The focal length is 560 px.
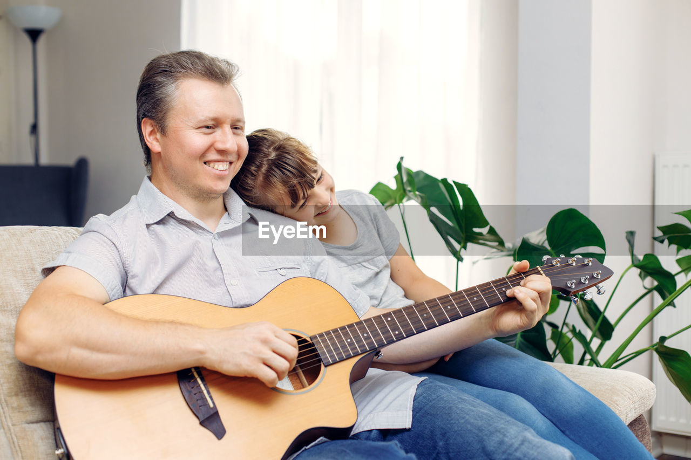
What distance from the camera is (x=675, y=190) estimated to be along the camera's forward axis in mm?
2141

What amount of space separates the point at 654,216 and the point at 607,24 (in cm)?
78

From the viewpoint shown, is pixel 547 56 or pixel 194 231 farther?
pixel 547 56

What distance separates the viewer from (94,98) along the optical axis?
366 cm

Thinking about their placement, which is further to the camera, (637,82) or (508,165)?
(508,165)

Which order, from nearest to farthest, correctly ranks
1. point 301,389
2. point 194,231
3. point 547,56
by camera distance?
point 301,389 < point 194,231 < point 547,56

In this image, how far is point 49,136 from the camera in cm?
412

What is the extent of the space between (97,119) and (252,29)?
1.51m

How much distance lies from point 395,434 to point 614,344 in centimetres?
145

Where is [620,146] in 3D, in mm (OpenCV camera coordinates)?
(1009, -305, 2041)

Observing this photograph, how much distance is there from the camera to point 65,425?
838mm

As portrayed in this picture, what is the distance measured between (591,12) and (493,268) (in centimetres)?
118

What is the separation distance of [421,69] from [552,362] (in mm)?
1390

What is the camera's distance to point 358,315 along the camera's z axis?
114 centimetres

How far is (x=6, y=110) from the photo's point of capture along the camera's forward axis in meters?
4.14

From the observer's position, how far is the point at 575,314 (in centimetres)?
197

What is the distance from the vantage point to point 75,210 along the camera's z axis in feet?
11.2

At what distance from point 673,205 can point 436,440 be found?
65.8 inches

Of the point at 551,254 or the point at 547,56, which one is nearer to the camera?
the point at 551,254

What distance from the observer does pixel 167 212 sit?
1.17 m

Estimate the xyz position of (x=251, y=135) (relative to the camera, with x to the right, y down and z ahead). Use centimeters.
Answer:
(-25, -25, 145)

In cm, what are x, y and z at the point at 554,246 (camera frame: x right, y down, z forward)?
(57, 5, 150)

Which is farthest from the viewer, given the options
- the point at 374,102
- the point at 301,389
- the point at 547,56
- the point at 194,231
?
the point at 374,102
